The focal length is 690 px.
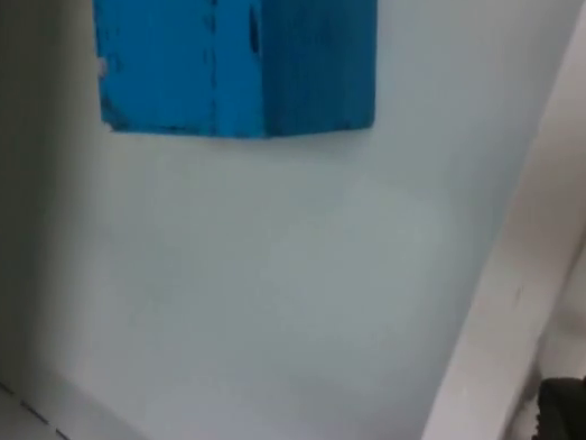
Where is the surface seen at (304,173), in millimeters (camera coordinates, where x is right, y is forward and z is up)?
(4, 217, 15)

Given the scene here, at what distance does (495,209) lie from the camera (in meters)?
0.174

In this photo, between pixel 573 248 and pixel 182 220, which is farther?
pixel 182 220

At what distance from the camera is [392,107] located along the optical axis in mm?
193

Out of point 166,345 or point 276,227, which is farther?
point 166,345

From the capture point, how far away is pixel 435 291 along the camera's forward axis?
0.188 m

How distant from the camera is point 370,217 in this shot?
201mm

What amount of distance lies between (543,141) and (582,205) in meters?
0.012

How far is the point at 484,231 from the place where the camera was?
177 millimetres

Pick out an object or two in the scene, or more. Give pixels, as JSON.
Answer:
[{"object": "block", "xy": [234, 46]}]

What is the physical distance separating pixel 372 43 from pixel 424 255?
6.0cm

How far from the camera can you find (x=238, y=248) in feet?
0.793

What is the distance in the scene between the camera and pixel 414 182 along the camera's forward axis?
0.623 feet

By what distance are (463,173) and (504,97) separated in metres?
0.022

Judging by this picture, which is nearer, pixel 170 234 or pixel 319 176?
pixel 319 176

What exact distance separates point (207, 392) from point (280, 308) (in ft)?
0.177

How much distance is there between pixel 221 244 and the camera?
0.810 feet

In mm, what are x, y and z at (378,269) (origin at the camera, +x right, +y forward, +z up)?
(25, 201, -15)
